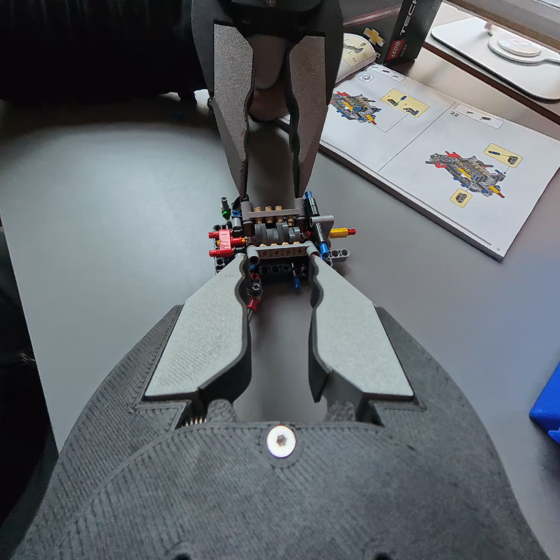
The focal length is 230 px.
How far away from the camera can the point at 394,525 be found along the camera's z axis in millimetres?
39

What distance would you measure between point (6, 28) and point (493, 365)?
480 millimetres

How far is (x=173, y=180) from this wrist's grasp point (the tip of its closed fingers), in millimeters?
152

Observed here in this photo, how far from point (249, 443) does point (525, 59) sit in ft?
1.94

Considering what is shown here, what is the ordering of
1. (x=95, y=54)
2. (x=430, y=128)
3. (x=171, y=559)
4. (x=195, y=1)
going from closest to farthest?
(x=171, y=559)
(x=195, y=1)
(x=95, y=54)
(x=430, y=128)

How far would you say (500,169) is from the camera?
0.25m

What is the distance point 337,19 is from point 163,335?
0.723 ft

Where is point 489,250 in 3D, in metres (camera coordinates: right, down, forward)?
(0.180, -0.026, 0.202)

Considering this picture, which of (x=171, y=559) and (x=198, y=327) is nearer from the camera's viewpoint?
(x=171, y=559)

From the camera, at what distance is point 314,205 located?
17.2 centimetres

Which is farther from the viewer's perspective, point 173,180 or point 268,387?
point 173,180

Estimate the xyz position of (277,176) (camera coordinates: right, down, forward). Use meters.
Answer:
(-0.002, -0.104, 0.237)

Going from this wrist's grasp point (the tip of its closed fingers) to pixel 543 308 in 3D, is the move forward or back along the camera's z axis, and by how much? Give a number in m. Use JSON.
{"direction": "forward", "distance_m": 0.033}

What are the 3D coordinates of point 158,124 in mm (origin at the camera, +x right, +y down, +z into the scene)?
(-136, -174, 263)

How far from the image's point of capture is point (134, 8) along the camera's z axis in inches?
8.24

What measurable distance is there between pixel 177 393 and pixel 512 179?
34.5 cm

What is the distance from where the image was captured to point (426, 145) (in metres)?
0.26

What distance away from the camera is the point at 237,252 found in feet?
0.55

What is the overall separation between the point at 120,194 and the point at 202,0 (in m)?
0.15

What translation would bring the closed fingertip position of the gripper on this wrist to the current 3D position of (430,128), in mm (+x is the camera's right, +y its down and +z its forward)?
(174, -161, 118)

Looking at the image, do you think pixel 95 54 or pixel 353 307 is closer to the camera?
pixel 353 307

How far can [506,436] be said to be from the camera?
0.483 feet

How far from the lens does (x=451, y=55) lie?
14.14 inches

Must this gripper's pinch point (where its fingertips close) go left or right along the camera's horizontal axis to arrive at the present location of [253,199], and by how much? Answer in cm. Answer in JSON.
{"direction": "left", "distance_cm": 2.5}

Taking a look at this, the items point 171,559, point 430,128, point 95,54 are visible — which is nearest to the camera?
point 171,559

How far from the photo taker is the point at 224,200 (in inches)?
7.46

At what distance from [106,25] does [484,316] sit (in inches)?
16.19
